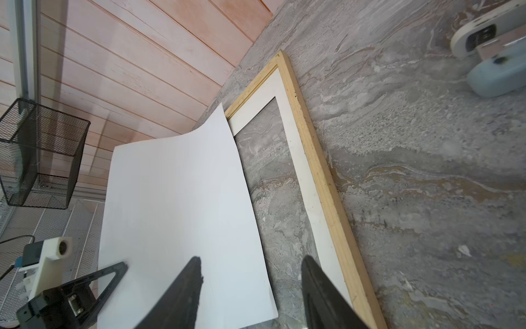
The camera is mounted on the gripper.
Depth-wise, along the approach, the plain white sheet @ (179, 213) lies in front of the fingers by 21.7 centimetres.
The left/right displacement of the plain white sheet @ (179, 213) relative to the tool tip is 13.4 centimetres to the left.
